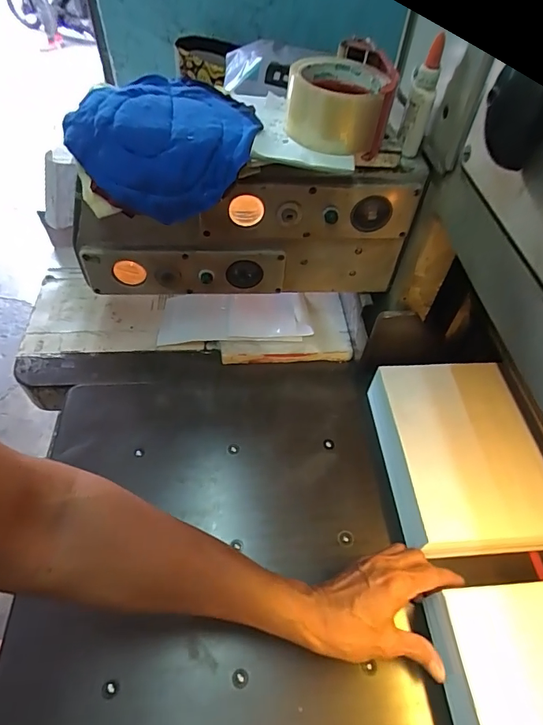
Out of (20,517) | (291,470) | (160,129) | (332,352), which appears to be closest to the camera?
(20,517)

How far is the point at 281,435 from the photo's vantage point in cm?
54.9

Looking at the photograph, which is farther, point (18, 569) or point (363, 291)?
point (363, 291)

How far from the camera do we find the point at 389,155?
16.81 inches

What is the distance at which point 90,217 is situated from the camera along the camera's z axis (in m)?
0.465

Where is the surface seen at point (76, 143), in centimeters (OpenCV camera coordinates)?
(-17.9, -20.1, 39.7)

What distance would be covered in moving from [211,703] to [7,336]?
1.835 meters

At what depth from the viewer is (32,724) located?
36.1 centimetres

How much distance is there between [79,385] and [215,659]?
36.9 centimetres

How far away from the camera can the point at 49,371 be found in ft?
1.967

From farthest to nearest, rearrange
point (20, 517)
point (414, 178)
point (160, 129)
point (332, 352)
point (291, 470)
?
point (332, 352) → point (291, 470) → point (414, 178) → point (160, 129) → point (20, 517)

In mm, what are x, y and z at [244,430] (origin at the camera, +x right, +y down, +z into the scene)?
(-34, 86, 550)

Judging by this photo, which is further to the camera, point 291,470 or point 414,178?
point 291,470

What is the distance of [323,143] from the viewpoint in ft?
1.303

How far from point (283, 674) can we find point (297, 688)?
0.016 m

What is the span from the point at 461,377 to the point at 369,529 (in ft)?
0.720

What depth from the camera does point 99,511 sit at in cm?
29.4

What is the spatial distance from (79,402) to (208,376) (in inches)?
6.68

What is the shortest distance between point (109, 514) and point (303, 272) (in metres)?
0.360

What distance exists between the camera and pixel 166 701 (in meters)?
0.384

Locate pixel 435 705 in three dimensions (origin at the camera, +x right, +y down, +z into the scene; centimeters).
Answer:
(15.1, 31.5, 39.7)

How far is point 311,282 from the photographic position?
0.555 m

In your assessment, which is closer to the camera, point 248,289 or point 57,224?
point 57,224
